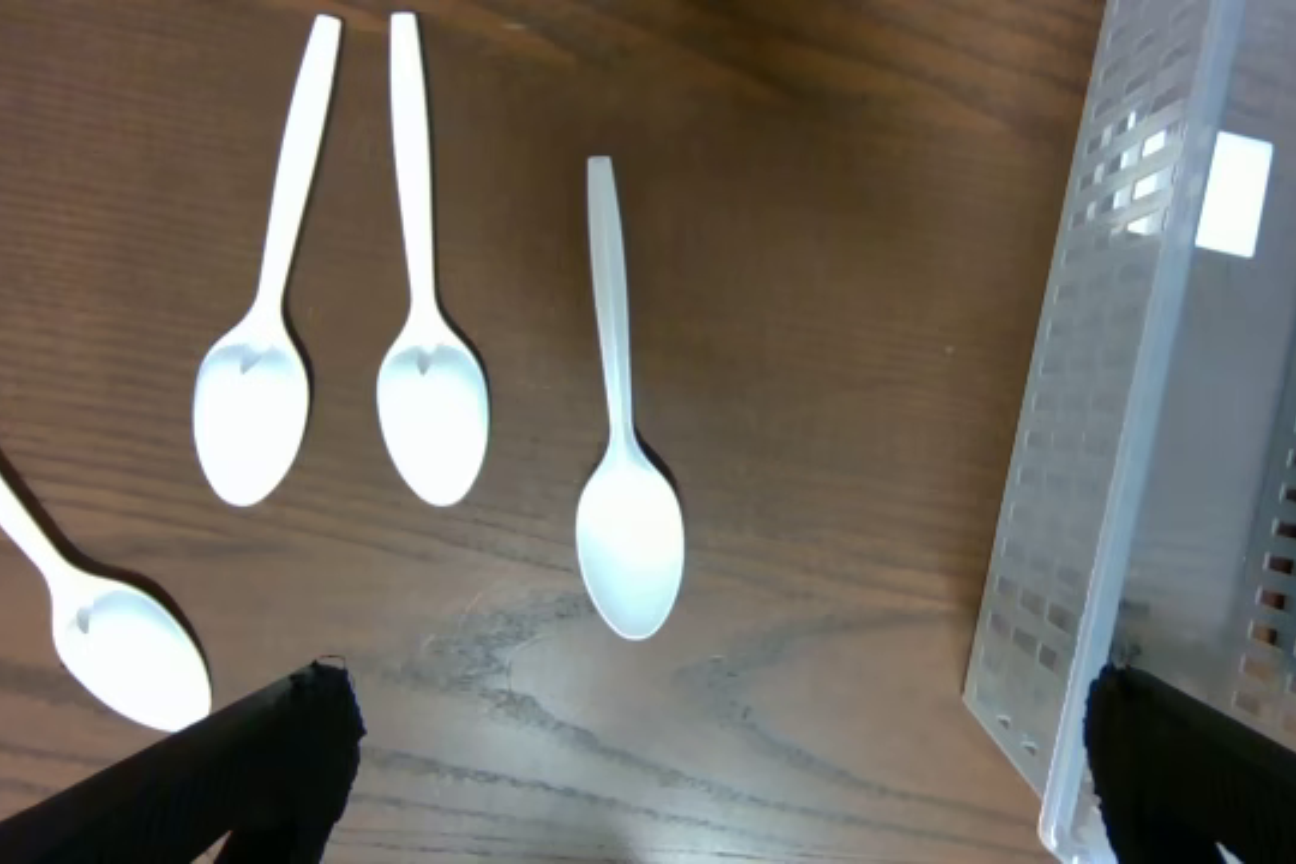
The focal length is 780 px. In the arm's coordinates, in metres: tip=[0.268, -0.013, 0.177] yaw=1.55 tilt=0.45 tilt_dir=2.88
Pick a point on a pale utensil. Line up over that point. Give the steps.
Pale utensil: at (630, 536)
Going straight down, the gripper lands at: (651, 517)
Error right in the image: about -0.007 m
Error up in the image: about -0.007 m
Image right, in the arm's axes = (cos(yaw), sin(yaw)) = (cos(1.55), sin(1.55)) = (0.021, 1.000)
Image up, in the arm's axes = (-sin(yaw), cos(yaw)) = (-1.000, 0.021)
Move = error right * image right + error up * image up = -0.007 * (0.021, 1.000) + (-0.007) * (-1.000, 0.021) = (0.007, -0.007) m
Target = tip + move = (0.268, -0.013) + (0.007, -0.007) = (0.275, -0.020) m
Length of the move = sqrt(0.007^2 + (-0.007)^2) = 0.010 m
Lined up to begin with (within 0.02 m)? 0.010 < 0.02, so yes
